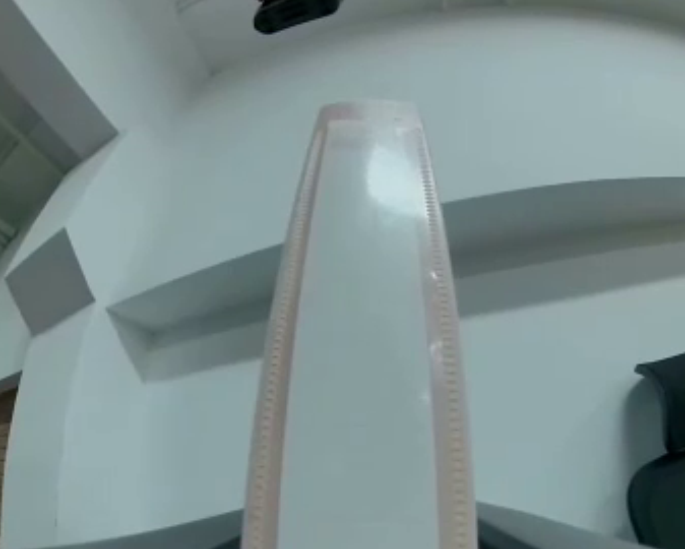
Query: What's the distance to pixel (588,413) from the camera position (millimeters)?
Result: Close to 390 mm.
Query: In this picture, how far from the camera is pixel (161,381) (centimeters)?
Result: The camera is 71.3 cm from pixel (161,381).
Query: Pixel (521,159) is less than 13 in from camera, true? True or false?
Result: False
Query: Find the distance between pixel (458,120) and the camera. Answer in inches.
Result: About 27.2 in from the camera.
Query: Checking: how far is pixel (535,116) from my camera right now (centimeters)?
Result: Roughly 64.2 cm from the viewpoint.
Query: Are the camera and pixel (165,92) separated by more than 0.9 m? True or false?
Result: True
